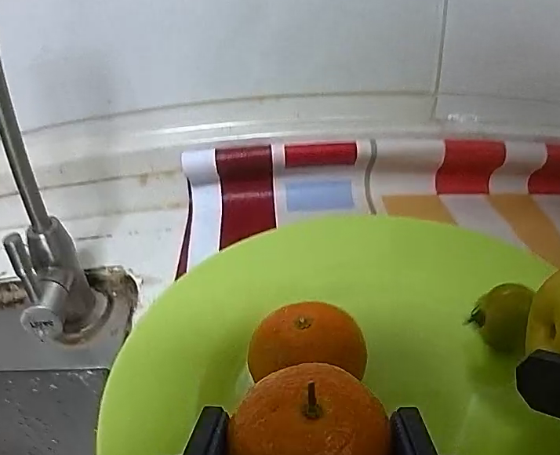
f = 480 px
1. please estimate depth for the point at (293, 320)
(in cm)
16.1 centimetres.
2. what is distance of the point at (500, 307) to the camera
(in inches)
7.1 inches.
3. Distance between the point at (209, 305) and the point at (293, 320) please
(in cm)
5.2 centimetres.
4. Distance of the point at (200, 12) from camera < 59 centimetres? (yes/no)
Yes.
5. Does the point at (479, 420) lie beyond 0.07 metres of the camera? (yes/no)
Yes.
